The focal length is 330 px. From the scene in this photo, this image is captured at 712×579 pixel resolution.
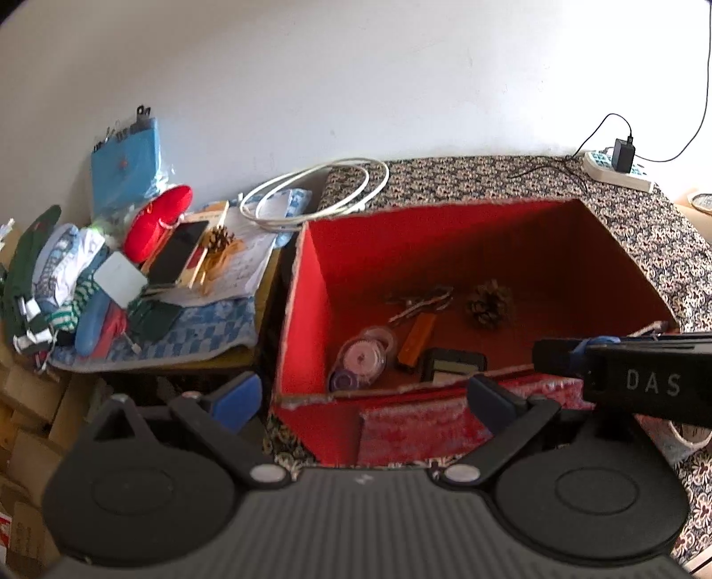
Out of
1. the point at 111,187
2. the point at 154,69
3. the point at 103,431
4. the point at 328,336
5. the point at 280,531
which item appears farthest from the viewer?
the point at 111,187

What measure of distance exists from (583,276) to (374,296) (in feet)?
0.764

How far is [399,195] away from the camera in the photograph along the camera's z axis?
547mm

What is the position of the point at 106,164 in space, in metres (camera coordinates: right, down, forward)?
(-0.618, -0.314, 0.560)

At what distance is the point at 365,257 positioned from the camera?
329mm

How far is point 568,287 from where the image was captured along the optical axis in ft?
1.072

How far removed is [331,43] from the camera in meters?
0.485

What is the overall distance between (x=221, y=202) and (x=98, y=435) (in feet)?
2.148

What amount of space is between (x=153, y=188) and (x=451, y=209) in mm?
613

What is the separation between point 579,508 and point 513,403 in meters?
0.050

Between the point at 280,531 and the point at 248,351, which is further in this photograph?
the point at 248,351

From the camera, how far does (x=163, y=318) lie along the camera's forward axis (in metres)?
0.430

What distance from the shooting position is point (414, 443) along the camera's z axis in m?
0.209

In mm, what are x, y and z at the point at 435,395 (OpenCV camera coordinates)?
(37, 52, 165)

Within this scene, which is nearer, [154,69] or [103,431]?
[103,431]

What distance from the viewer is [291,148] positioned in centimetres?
64.2

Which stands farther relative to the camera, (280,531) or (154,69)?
(154,69)

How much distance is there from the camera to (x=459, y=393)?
0.535ft

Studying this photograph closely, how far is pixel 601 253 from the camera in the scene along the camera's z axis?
0.254 meters

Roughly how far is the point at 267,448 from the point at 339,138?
0.586 metres

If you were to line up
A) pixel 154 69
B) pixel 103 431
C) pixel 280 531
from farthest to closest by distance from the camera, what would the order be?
1. pixel 154 69
2. pixel 103 431
3. pixel 280 531

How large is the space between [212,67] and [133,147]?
25.0 centimetres

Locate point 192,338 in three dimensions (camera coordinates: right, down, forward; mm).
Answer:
(-234, 58, 400)
